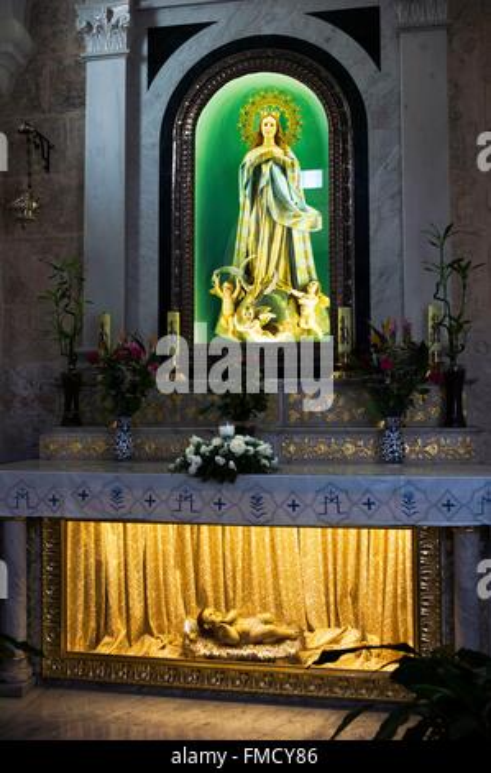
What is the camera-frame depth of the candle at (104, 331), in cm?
612.9
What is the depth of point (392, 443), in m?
5.238
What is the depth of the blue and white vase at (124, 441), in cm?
553.1
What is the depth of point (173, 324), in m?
6.141
